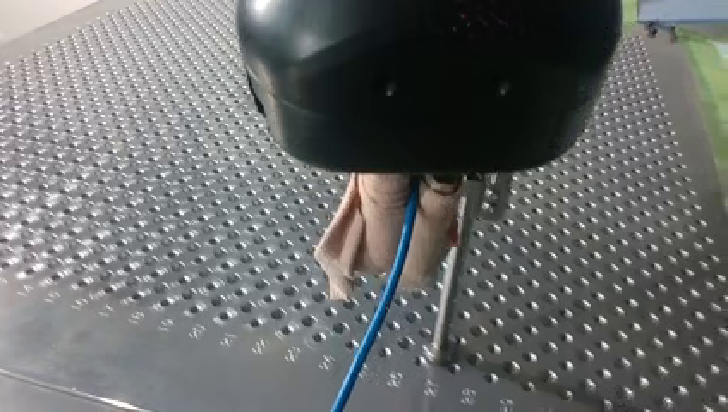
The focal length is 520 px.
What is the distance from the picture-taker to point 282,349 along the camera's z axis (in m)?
0.298

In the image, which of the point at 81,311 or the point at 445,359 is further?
the point at 81,311

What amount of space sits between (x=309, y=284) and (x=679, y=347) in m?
0.224

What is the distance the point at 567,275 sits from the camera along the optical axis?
34.8 cm

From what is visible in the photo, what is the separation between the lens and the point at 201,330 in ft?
1.010

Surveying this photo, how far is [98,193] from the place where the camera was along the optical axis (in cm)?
41.1

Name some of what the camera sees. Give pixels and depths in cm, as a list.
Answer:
- slim metal post (450, 284): 26.1 cm

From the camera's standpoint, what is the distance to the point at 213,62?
0.606 metres

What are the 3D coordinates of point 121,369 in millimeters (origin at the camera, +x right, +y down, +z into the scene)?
(-136, 81, 286)

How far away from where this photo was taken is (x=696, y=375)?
290 mm

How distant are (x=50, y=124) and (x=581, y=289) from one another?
48.1 centimetres

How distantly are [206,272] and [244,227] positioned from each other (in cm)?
4.7

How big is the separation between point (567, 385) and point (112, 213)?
33.2cm

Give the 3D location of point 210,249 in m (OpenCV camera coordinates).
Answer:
(-0.111, 0.019, 0.362)

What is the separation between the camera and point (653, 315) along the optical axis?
0.323 metres

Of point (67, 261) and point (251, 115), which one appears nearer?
point (67, 261)

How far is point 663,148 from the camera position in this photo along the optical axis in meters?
0.476

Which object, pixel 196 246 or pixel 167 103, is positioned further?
pixel 167 103
